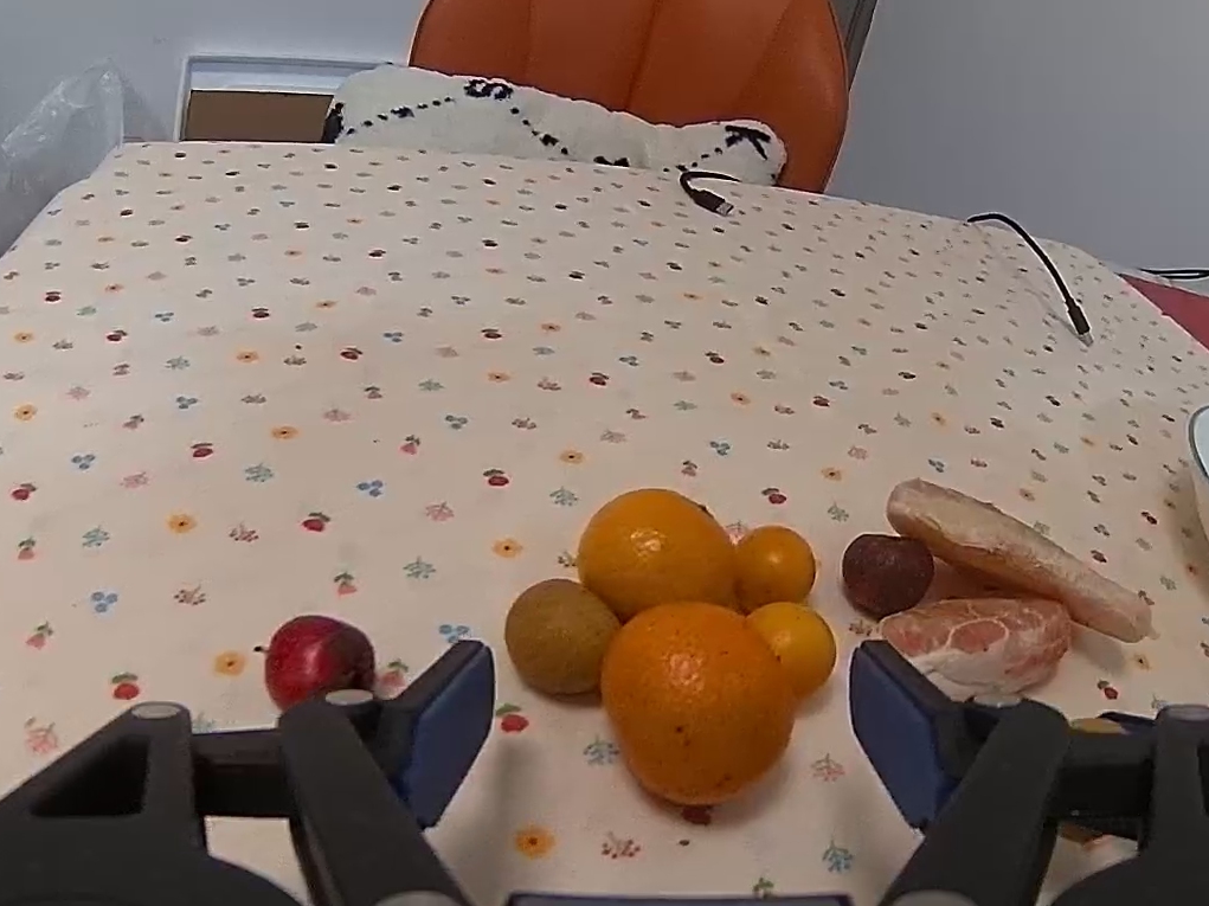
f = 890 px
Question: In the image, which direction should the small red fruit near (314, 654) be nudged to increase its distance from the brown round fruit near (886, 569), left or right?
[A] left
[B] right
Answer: [A] left

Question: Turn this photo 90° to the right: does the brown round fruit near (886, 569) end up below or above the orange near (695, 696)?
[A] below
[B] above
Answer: [A] below

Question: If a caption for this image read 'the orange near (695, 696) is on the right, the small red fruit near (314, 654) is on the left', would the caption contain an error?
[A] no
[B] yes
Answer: [A] no

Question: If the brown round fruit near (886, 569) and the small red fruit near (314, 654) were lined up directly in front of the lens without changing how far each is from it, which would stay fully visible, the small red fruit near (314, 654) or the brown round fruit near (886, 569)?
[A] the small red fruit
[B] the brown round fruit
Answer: [A] the small red fruit

